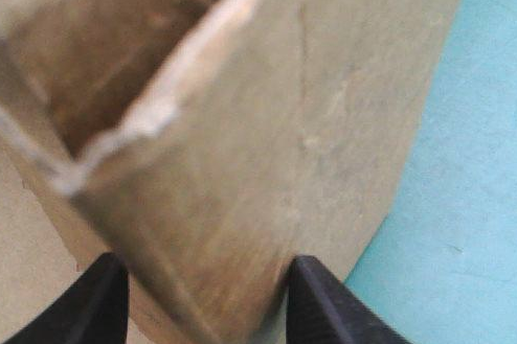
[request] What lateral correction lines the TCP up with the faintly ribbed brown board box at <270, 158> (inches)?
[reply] Right 0.4 in.
